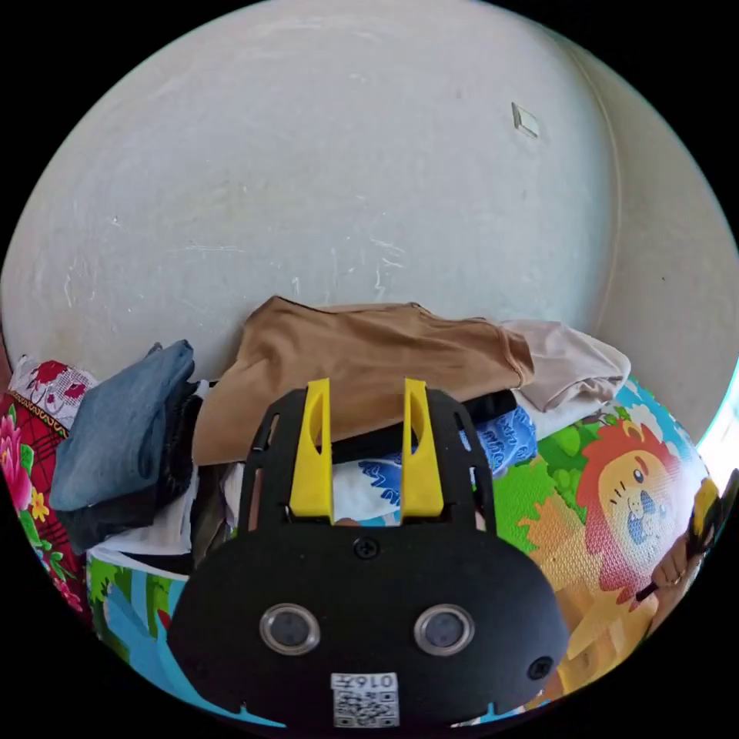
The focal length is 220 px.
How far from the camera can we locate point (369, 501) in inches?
10.83

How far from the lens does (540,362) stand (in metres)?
0.487

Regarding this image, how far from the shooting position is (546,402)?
0.405 metres
